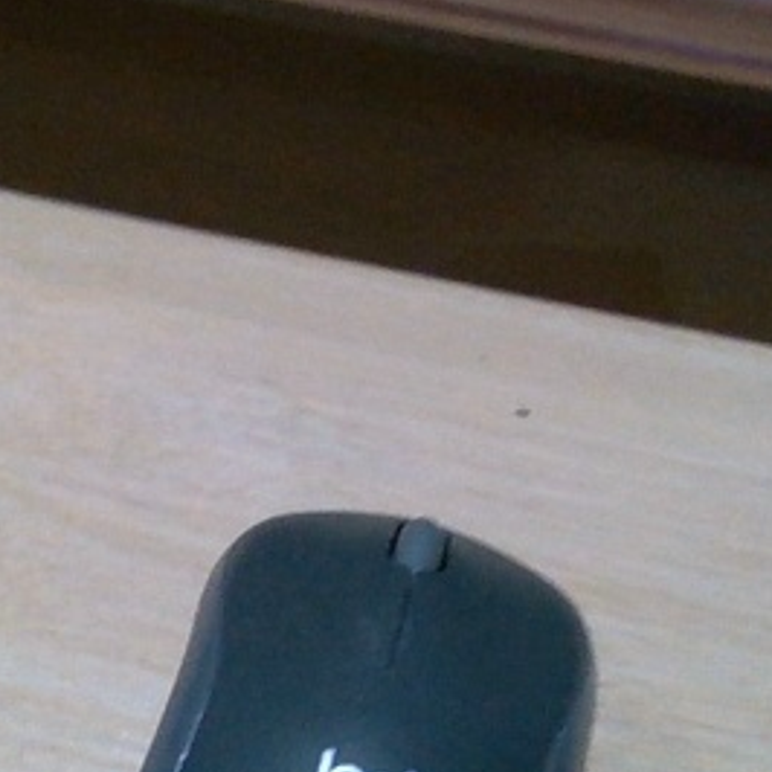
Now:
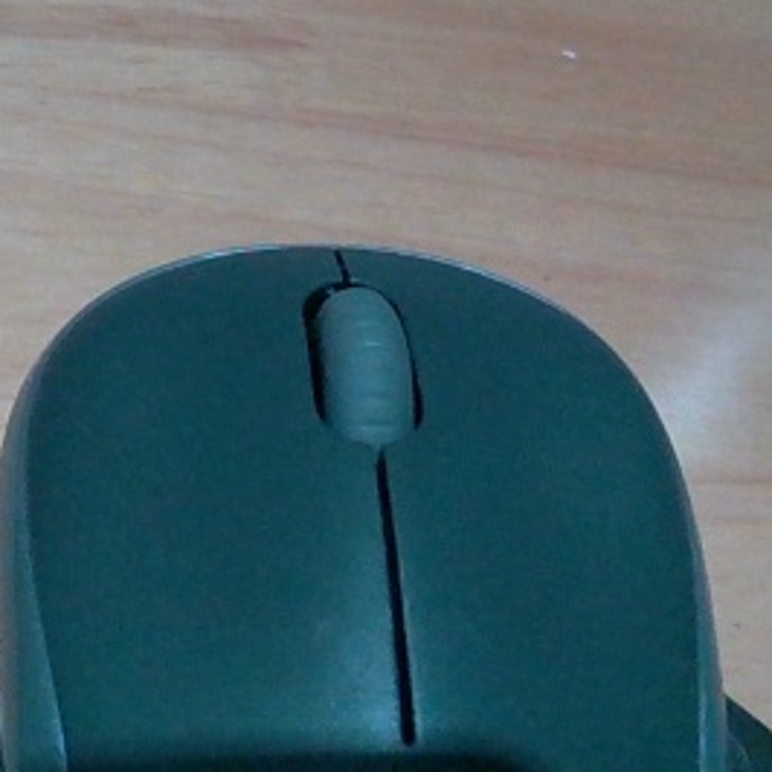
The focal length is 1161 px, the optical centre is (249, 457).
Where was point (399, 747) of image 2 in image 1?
moved
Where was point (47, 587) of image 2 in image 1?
moved
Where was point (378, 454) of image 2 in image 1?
moved
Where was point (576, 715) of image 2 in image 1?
moved
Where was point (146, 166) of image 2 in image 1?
out of view
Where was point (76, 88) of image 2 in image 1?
out of view
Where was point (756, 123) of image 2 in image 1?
out of view
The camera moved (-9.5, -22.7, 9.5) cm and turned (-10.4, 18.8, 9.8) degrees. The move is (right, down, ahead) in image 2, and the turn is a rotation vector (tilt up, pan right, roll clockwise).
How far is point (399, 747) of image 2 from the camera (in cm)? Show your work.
In image 1: it moved, so can't triangulate
Depth by eye ≈ 7.5 cm
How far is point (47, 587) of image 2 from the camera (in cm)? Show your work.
In image 1: it moved, so can't triangulate
Depth by eye ≈ 8.3 cm
